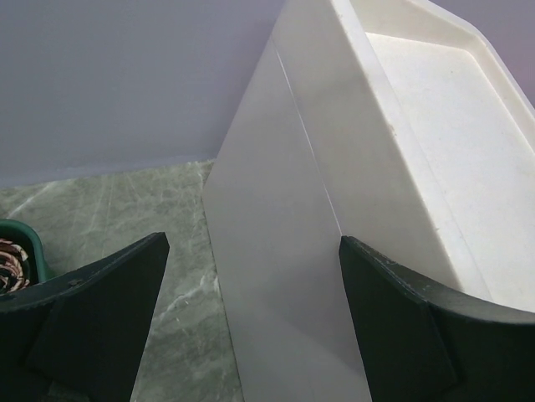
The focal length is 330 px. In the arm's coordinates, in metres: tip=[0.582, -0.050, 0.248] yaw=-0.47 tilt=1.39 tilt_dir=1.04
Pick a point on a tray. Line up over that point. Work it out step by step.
Tray: at (21, 239)
Going straight down, the gripper lands at: (191, 318)
Offset right in the picture ≈ -0.144 m
Offset up in the picture ≈ 0.036 m
Picture right, in the arm's axes = (cos(yaw), sin(yaw)) = (cos(-0.47), sin(-0.47)) = (0.892, -0.453)
Picture up, in the arm's axes = (-sin(yaw), cos(yaw)) = (0.453, 0.892)
Move = offset right × picture right + offset up × picture up = -0.144 × (0.892, -0.453) + 0.036 × (0.453, 0.892) = (-0.112, 0.097) m
Goal = tip + move = (0.582, -0.050) + (-0.112, 0.097) = (0.470, 0.047) m
Distance to move = √((-0.112)² + 0.097²) = 0.148 m
Lined up before the move (within 0.02 m)? 0.148 ≥ 0.02, so no
